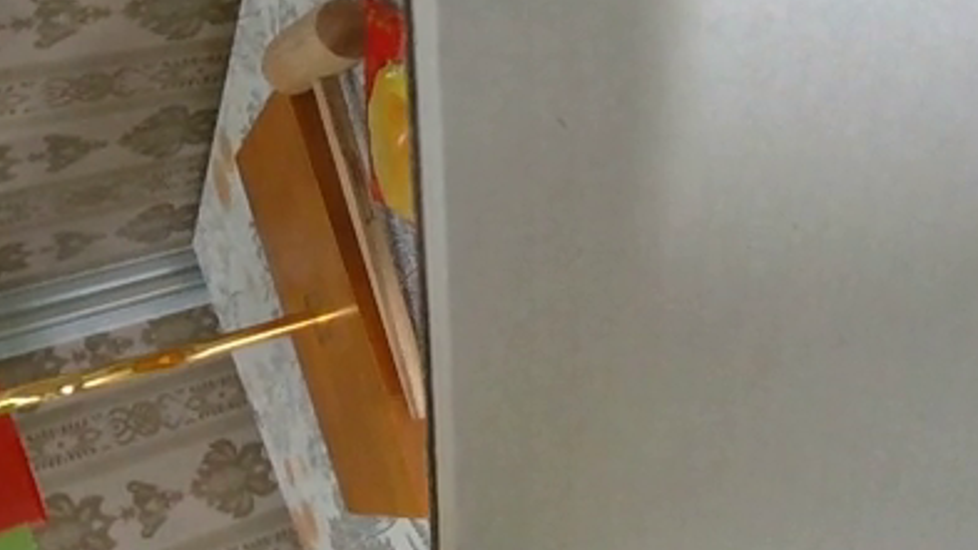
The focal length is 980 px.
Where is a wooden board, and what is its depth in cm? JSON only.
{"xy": [374, 439], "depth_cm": 46.4}
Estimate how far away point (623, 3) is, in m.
0.12
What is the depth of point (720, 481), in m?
0.14
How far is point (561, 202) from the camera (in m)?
0.13
